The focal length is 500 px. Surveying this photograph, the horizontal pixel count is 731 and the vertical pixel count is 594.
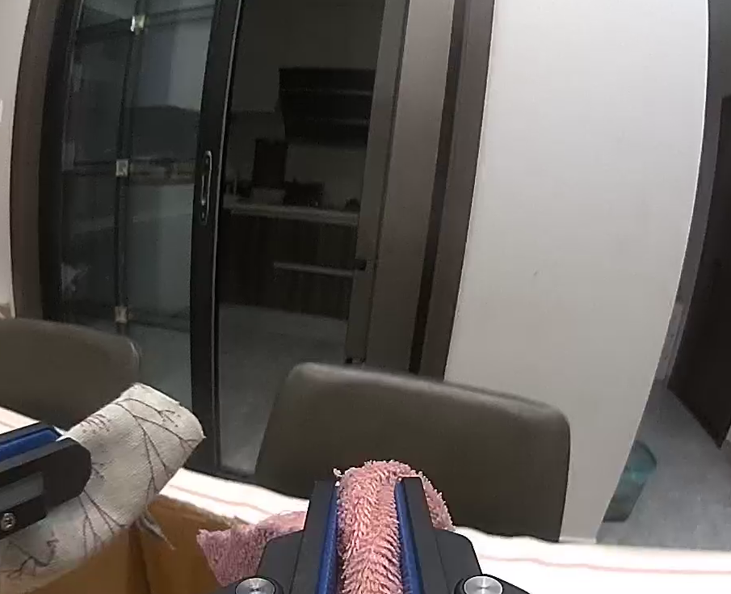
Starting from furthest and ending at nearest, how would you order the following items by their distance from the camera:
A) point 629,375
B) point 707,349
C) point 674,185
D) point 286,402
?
1. point 707,349
2. point 629,375
3. point 674,185
4. point 286,402

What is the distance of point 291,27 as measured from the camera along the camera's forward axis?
10.451ft

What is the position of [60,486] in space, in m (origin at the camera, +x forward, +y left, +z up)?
(0.115, 0.087, -0.051)

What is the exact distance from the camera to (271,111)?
11.115 ft

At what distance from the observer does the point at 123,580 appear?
25.3cm

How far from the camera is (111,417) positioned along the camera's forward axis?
14.3cm

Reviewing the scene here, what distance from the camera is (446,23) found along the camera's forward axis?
128.0cm

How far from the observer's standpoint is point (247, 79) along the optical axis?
3333mm

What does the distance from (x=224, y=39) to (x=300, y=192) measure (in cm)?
227.6

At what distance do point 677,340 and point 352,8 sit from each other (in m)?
3.222

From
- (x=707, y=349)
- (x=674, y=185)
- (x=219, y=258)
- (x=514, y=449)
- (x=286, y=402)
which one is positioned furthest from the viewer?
(x=707, y=349)

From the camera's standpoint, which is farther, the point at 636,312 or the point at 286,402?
the point at 636,312

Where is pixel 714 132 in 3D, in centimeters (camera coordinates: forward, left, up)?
(270.1, -238.4, 123.2)

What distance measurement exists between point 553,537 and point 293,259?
2.998 metres

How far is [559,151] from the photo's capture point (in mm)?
1132

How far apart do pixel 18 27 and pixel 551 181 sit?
1.862m

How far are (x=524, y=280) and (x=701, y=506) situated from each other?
146.1 centimetres

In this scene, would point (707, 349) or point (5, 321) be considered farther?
point (707, 349)

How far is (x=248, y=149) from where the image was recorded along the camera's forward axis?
3535 millimetres

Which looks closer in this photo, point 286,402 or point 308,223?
point 286,402

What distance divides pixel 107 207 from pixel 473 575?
173.6 centimetres

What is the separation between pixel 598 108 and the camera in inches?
42.79

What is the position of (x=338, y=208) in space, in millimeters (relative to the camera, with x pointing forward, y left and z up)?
(3327, 178, 595)
